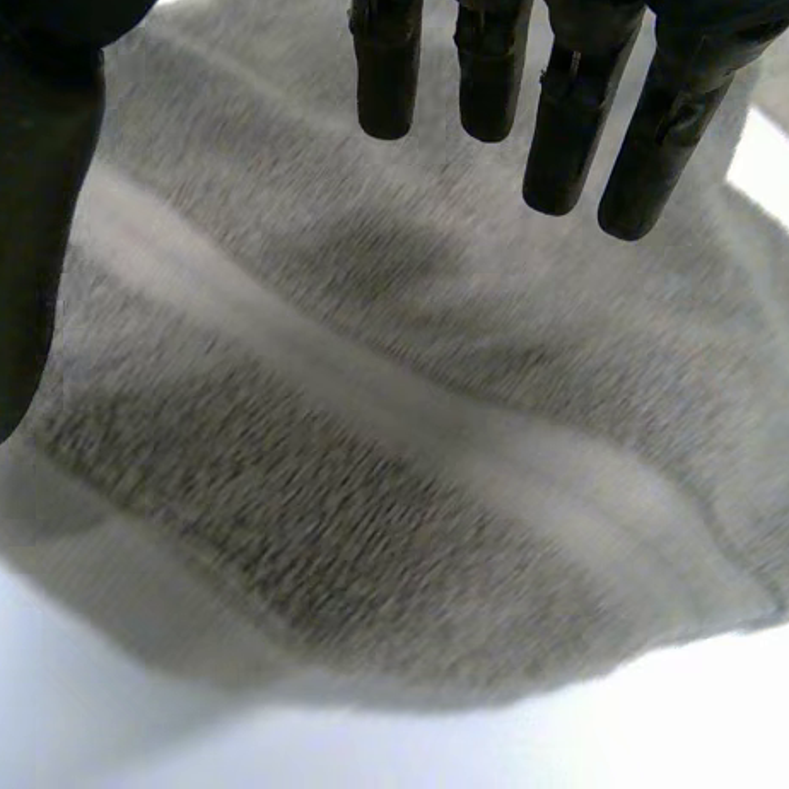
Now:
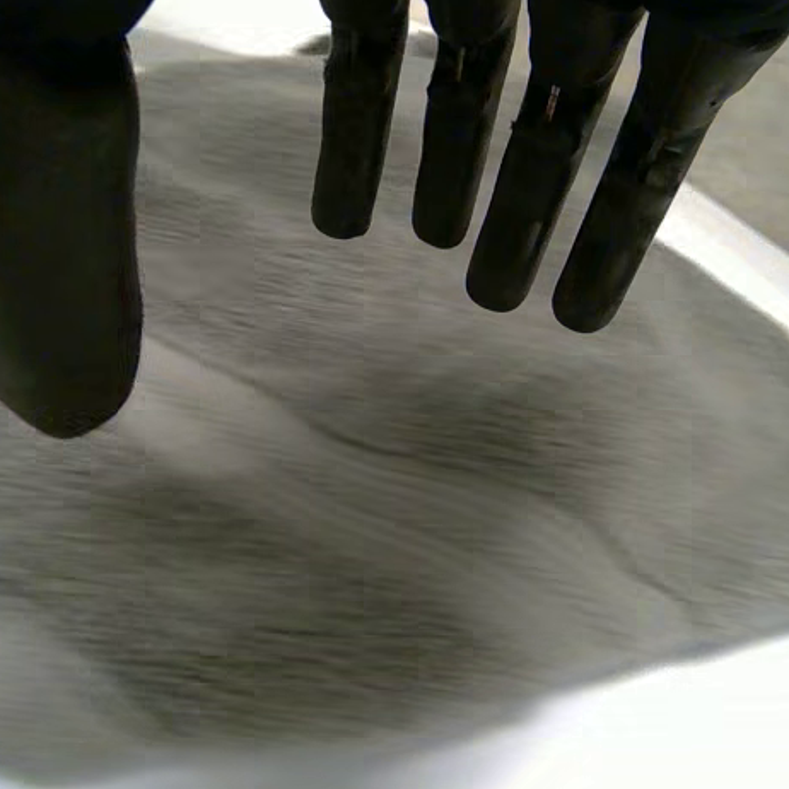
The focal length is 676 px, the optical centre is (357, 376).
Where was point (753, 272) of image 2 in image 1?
out of view
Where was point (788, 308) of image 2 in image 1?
out of view
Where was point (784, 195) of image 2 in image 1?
out of view
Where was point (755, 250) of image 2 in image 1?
out of view
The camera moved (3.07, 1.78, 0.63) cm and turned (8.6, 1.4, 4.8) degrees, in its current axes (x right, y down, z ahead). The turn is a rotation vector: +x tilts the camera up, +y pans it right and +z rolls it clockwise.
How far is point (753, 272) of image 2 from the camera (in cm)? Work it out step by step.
Match in image 1: out of view, so can't triangulate
Depth ~ 54.1 cm
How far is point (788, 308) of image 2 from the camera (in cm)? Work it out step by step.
Match in image 1: out of view, so can't triangulate
Depth ~ 49.9 cm
